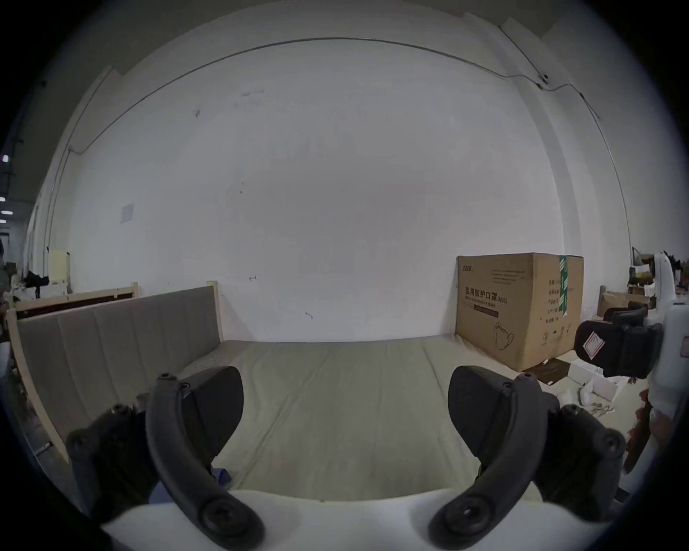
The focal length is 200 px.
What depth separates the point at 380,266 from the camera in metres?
1.167

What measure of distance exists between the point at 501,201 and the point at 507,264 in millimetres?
801

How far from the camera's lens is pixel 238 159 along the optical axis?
1093 mm

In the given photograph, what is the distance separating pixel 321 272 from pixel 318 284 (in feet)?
0.239

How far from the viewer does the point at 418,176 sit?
45.16 inches

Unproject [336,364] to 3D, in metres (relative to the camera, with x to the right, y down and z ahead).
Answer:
(-0.040, 0.397, 0.869)

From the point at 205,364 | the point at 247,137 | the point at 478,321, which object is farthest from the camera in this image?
the point at 247,137

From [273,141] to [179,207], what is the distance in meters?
0.815

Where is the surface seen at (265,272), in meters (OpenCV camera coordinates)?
(-0.469, -0.024, 1.142)

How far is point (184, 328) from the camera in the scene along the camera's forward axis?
2.516ft

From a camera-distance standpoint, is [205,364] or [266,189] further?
[266,189]

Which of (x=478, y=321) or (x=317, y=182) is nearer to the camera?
(x=478, y=321)

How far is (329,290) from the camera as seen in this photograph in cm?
116.1

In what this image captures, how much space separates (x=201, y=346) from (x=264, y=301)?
0.460m

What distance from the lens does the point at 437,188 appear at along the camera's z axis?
1155mm

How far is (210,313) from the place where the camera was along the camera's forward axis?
3.374 feet

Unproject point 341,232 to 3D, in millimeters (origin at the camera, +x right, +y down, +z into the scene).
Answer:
(-22, -253, 1149)

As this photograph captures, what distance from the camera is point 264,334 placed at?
1.157 meters

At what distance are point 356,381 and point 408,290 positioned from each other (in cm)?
66.0

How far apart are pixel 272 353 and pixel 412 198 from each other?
3.918 feet

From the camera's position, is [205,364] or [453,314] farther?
[453,314]

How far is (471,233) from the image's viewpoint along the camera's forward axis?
1.178m

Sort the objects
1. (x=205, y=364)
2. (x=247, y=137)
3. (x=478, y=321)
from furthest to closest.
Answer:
(x=247, y=137) > (x=478, y=321) > (x=205, y=364)
